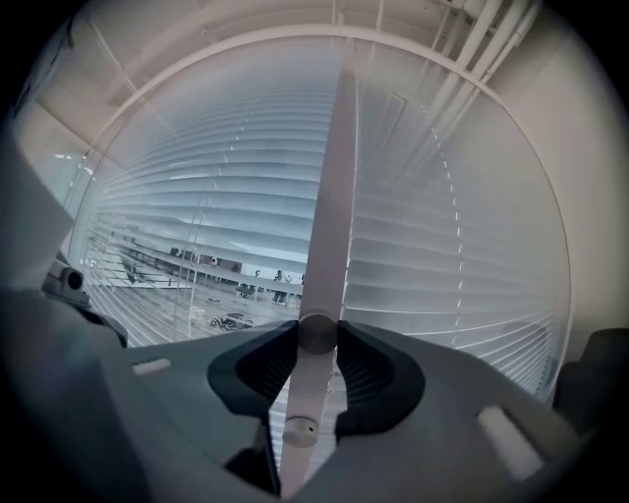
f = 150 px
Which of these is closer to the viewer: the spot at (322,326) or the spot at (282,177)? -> Should be the spot at (322,326).
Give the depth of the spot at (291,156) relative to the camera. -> Roughly 18.1cm from the viewpoint.
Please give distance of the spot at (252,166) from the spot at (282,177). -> ~5.0cm
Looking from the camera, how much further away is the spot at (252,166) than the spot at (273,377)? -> The spot at (252,166) sits 10.5cm further back.
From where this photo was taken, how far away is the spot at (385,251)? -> That's 15.2cm.
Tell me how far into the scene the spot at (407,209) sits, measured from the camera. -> Its depth is about 16.2cm.
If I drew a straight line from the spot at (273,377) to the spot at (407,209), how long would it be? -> It's about 20.8cm.
